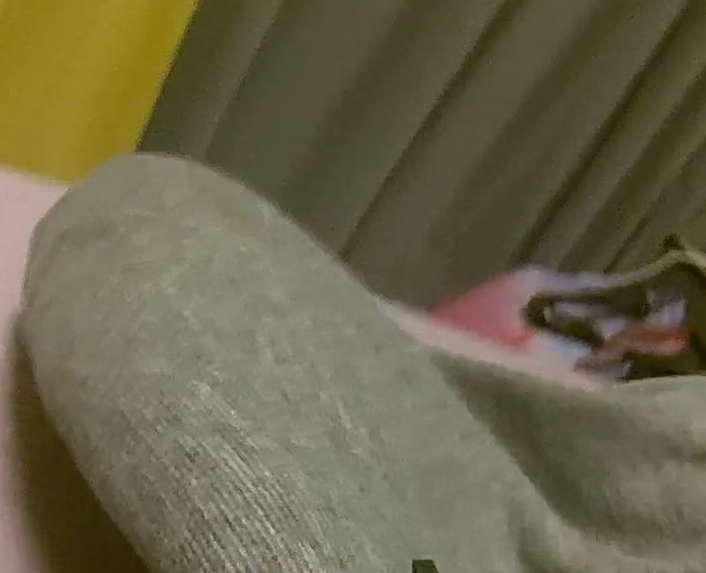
Pixel [218, 561] lies at roughly 0.094 meters from the camera.
The range from the camera to pixel [130, 143] is 0.921 meters.
Ranking pixel [616, 362] and pixel [34, 160] by depth, the farther comes out as pixel [616, 362].
The camera sees pixel [19, 157] at a depth of 0.890 meters.
The image puts pixel [364, 149] at a depth of 1.084 meters.
